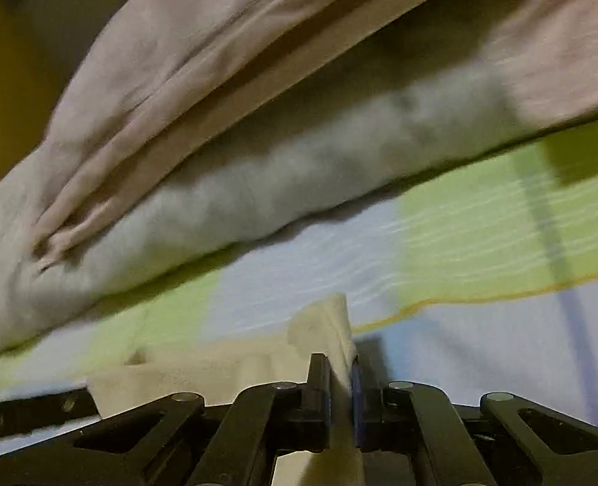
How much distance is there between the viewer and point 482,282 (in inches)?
5.68

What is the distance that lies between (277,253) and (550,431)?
169mm

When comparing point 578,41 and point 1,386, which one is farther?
point 1,386

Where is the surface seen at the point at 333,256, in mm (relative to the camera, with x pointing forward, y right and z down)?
(200, 15, 6)

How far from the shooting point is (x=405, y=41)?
0.624 feet

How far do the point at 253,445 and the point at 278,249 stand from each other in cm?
15.9

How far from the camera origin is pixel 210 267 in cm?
25.5

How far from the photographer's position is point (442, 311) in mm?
146

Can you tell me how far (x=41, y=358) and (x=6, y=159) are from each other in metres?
1.67

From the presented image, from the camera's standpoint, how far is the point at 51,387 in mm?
272

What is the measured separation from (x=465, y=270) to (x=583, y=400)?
0.07m

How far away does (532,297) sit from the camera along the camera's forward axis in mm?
129

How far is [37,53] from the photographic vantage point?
173.9cm

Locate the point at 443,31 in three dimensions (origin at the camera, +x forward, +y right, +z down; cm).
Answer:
(18.2, 6.3, -9.5)

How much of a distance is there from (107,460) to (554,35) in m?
0.20

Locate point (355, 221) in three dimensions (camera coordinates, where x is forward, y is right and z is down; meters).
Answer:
(0.207, 0.026, -0.010)

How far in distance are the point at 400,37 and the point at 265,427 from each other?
0.18m

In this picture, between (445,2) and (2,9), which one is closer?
(445,2)

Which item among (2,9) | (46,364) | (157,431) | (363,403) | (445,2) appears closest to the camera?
(157,431)

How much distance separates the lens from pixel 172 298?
257mm

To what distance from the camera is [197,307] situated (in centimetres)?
23.5

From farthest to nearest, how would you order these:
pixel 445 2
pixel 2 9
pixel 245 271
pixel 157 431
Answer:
pixel 2 9, pixel 245 271, pixel 445 2, pixel 157 431

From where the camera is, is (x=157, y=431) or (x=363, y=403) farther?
(x=363, y=403)
